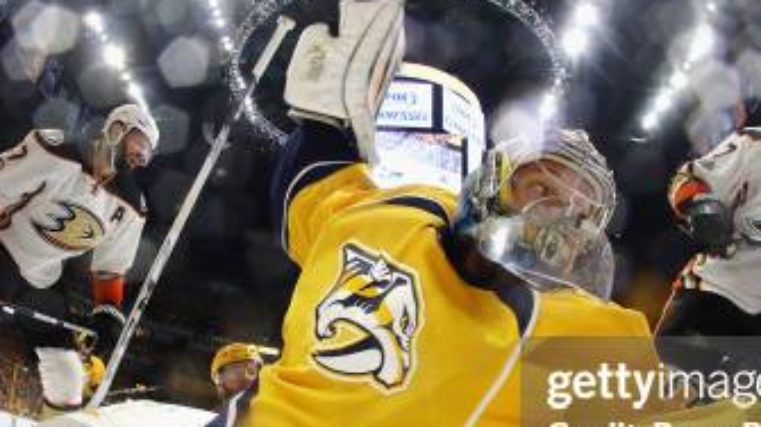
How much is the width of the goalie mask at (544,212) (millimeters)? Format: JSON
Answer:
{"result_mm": 257}
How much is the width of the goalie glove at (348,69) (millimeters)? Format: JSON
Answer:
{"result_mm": 211}
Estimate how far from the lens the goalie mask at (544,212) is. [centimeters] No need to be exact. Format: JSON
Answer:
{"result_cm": 171}
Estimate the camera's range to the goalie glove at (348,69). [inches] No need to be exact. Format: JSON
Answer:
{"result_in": 85}
